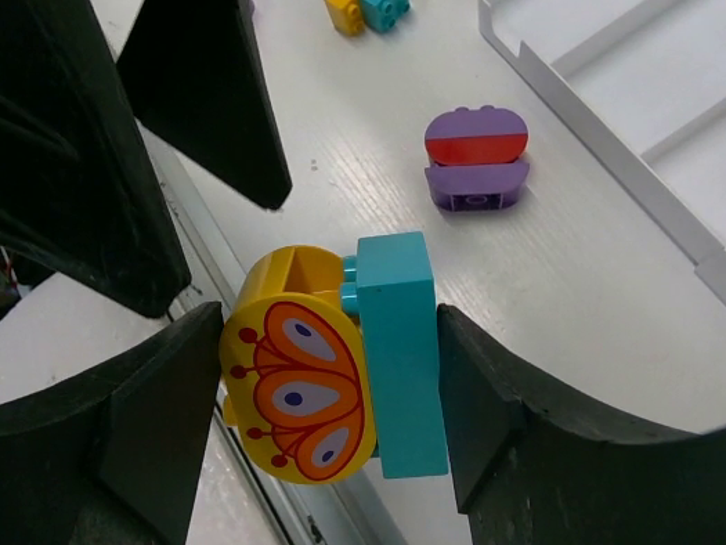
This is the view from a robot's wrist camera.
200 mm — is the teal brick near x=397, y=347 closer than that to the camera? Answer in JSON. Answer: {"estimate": true}
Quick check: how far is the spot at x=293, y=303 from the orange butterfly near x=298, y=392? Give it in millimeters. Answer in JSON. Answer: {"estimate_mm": 24}
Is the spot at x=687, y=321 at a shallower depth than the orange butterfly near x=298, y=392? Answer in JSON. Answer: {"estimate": false}
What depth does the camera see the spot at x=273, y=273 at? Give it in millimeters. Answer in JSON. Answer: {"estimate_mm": 146}
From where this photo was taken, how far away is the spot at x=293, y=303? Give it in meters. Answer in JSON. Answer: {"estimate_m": 0.133}
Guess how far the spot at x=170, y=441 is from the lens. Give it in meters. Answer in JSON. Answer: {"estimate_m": 0.107}
